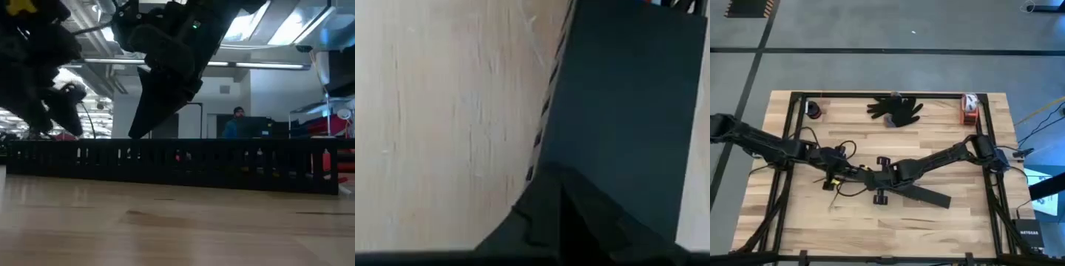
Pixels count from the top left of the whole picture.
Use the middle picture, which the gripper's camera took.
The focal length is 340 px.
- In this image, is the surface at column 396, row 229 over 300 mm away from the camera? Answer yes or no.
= no
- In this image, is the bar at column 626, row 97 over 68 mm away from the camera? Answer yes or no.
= yes
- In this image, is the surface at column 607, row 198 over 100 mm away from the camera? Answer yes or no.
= no
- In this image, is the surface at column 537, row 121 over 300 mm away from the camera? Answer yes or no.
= no
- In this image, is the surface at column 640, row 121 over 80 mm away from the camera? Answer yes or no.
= yes
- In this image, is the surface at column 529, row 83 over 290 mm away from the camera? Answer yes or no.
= no
